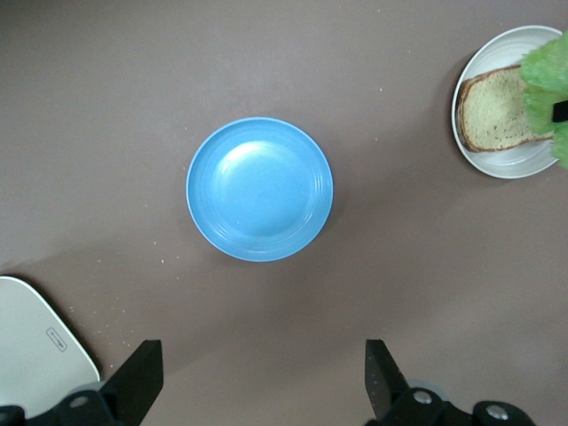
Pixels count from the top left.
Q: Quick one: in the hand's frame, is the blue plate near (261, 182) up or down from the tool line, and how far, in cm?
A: 8 cm up
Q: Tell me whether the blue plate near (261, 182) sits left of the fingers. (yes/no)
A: yes
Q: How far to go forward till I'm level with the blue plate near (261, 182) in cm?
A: 33 cm
